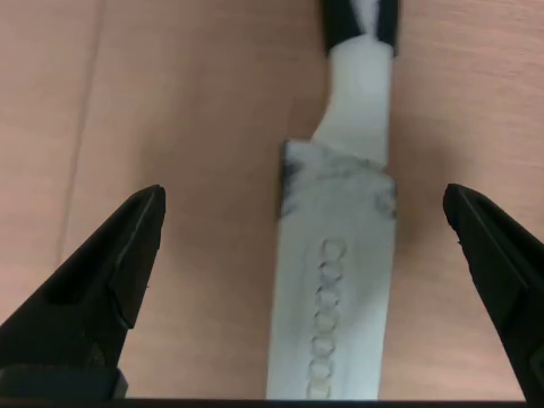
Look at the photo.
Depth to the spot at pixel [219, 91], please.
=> 180 millimeters.
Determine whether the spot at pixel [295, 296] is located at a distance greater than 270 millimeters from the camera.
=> No.
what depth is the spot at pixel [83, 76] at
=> 182 millimeters.
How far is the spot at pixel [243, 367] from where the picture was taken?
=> 167 millimeters.
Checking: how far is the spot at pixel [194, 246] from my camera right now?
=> 173 millimeters.
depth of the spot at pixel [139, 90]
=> 181 millimeters.
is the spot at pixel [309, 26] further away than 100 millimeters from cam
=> Yes.
